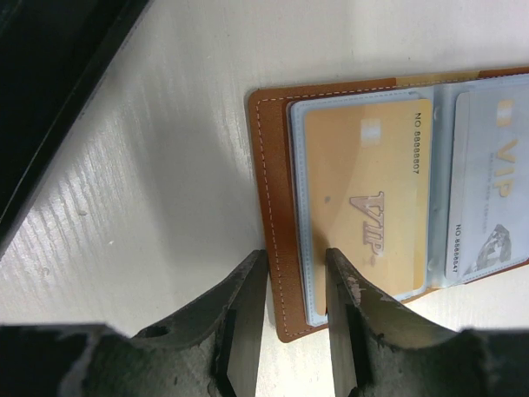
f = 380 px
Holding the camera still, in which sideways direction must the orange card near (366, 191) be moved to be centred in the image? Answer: left
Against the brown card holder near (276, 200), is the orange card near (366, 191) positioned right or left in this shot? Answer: right
